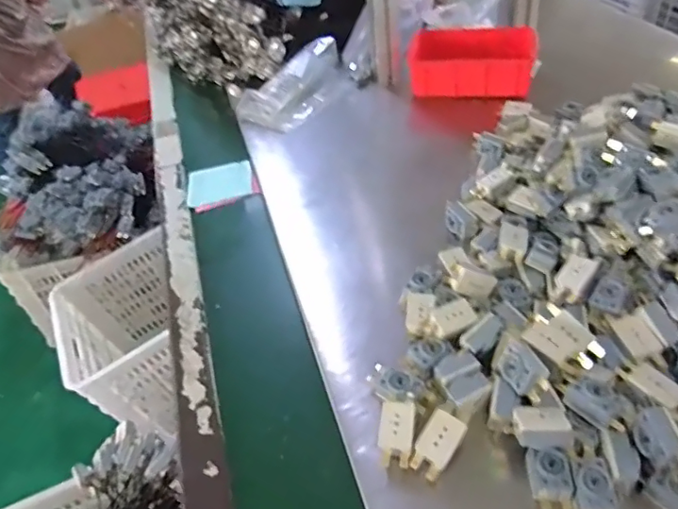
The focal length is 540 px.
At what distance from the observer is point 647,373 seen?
42.4 cm

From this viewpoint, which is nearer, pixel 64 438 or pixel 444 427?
pixel 444 427

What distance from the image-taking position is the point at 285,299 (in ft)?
1.935

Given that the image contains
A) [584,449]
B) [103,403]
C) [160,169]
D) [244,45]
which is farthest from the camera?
[103,403]

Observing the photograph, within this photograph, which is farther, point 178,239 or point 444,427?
point 178,239

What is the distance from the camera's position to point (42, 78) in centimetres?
199.4

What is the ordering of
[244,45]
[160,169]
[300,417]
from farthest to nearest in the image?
[244,45], [160,169], [300,417]

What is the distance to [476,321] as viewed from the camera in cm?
48.2

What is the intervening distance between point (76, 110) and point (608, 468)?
1583mm

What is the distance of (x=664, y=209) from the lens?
474 millimetres

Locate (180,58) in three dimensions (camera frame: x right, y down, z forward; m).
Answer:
(-0.307, -0.382, 1.046)

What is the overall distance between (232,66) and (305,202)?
323 millimetres

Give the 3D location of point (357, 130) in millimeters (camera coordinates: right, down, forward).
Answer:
(38, -242, 1044)

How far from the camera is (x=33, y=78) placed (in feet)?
6.349

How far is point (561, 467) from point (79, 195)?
1.311 metres

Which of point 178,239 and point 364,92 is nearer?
point 178,239

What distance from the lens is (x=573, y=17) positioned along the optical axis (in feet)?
4.436

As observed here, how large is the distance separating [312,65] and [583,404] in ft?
2.373

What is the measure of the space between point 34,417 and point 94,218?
62.2cm

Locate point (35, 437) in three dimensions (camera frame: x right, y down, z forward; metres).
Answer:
(-0.856, 0.516, 1.564)

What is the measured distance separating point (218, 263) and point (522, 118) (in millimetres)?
474

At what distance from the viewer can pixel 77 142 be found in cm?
143.8

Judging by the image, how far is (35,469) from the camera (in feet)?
5.118
